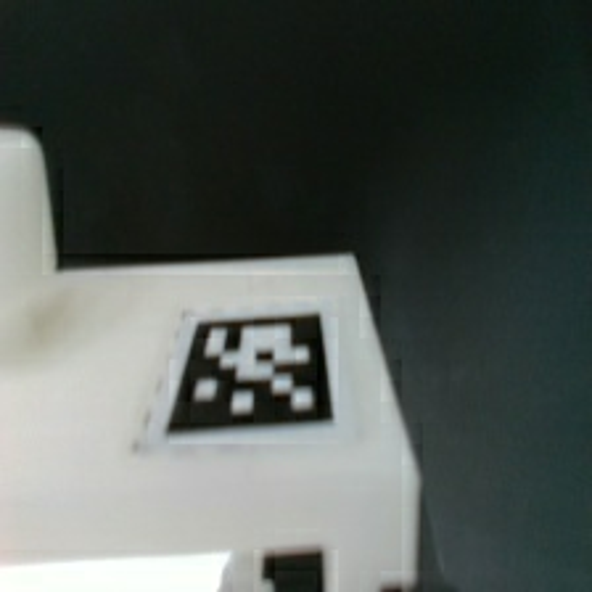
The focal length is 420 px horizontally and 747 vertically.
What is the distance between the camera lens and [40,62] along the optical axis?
9.4 cm

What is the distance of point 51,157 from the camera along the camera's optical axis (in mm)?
97

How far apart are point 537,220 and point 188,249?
91 mm

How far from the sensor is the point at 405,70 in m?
0.102

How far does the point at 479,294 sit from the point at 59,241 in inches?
4.22

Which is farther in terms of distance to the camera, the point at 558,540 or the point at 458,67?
the point at 558,540

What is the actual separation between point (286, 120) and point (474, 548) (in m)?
0.091

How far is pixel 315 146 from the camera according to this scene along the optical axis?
0.103 metres

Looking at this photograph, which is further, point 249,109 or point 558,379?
point 558,379

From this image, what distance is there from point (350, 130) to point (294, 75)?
0.016 meters

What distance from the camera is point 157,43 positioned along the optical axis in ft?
0.313

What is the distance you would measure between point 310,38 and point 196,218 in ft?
0.120

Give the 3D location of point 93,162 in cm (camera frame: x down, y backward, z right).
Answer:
(-1.7, -9.8, -4.8)

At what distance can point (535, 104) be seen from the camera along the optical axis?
0.106 metres

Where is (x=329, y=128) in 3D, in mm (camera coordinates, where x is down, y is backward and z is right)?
(-23, -102, 7)

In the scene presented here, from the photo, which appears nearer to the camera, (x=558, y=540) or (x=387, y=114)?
(x=387, y=114)

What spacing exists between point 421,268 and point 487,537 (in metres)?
0.054

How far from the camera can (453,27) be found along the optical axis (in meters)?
0.101

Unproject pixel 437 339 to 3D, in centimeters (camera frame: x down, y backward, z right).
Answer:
(0.7, -11.4, 3.7)

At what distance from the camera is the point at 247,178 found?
0.102 metres

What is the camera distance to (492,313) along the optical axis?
0.114 m
